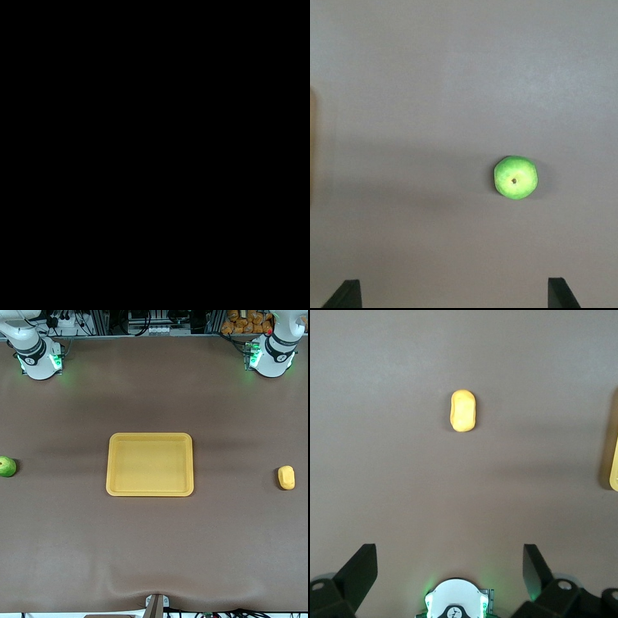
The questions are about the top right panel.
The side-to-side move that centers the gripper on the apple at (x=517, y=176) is 0.085 m to the right.
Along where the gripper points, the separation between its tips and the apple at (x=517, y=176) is 0.386 m.
